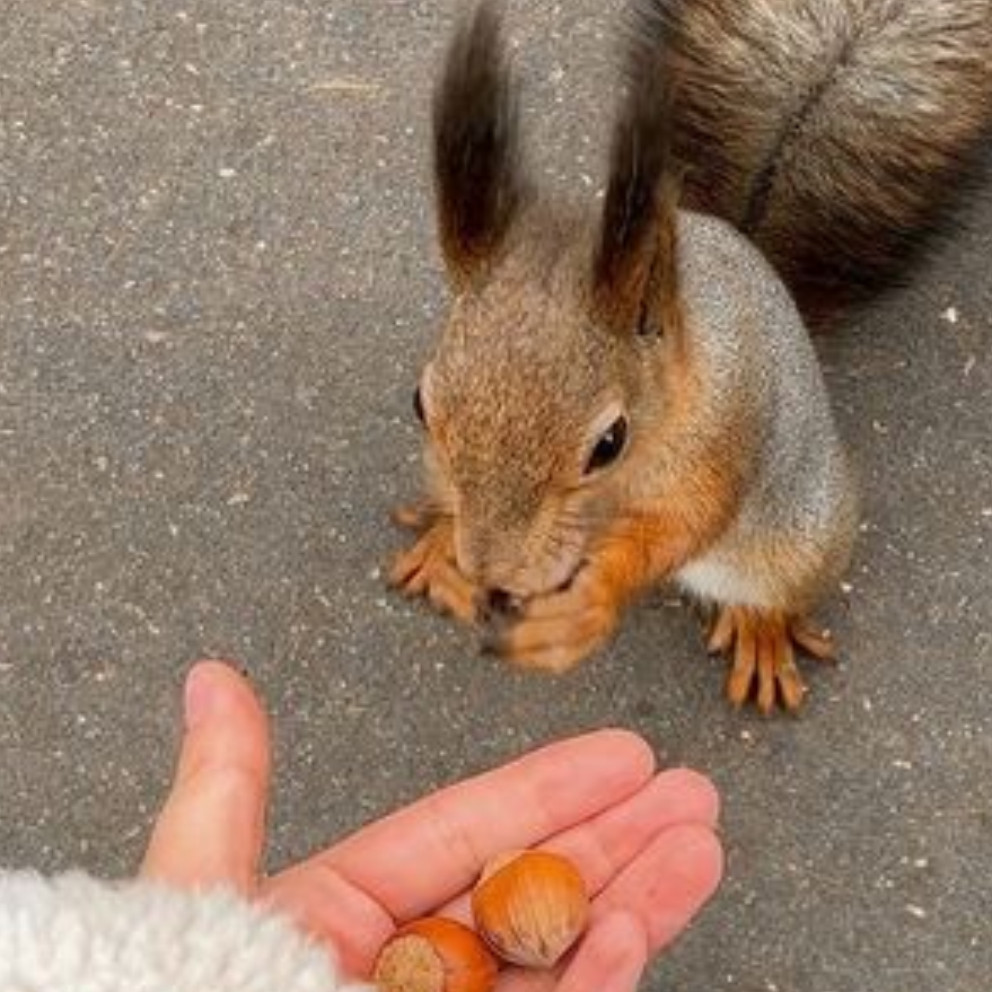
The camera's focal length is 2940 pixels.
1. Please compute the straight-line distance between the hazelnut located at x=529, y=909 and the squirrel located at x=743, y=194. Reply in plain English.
Between the hazelnut located at x=529, y=909 and the squirrel located at x=743, y=194, the distance is 8.1 inches.
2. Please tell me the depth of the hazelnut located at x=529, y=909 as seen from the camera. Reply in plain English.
The hazelnut located at x=529, y=909 appears at a camera distance of 21.4 inches.
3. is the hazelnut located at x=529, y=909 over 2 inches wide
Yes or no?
no
